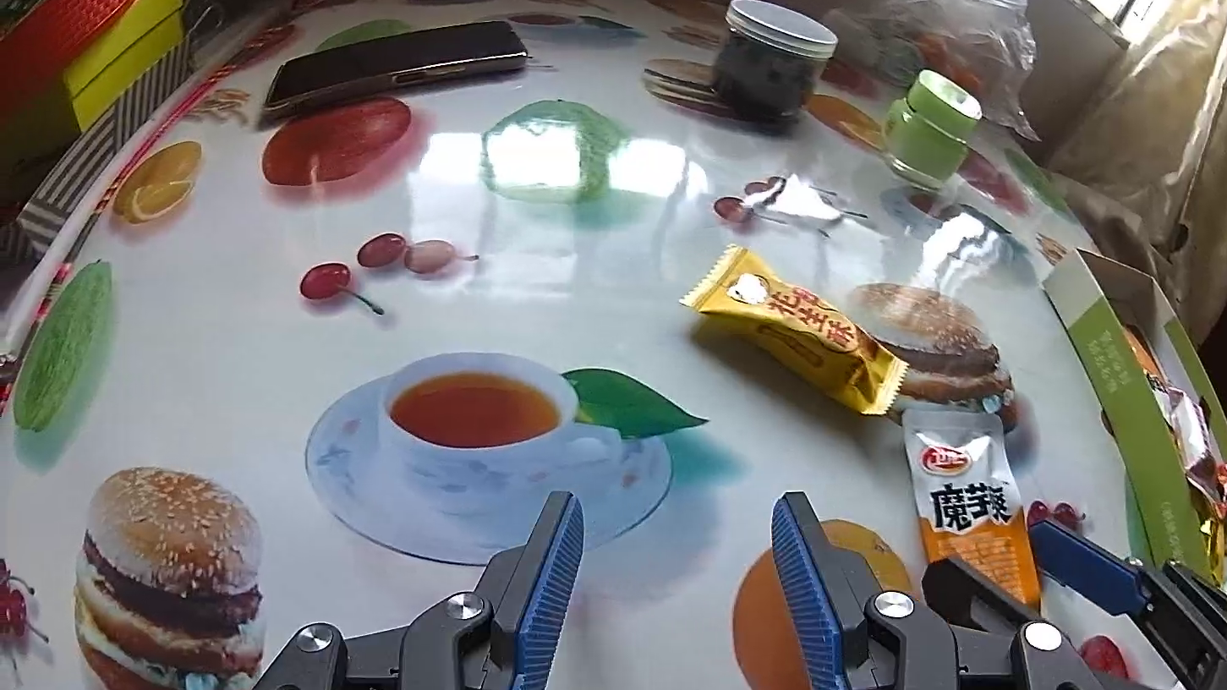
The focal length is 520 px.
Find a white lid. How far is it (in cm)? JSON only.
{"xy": [777, 25], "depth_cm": 24.8}
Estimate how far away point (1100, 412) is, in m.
0.224
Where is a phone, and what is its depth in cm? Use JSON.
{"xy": [321, 79], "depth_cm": 21.5}
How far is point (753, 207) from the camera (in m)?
0.231
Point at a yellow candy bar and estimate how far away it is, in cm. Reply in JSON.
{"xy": [777, 315], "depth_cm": 17.4}
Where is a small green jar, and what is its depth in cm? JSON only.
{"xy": [928, 128], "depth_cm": 26.6}
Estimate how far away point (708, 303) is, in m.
0.180
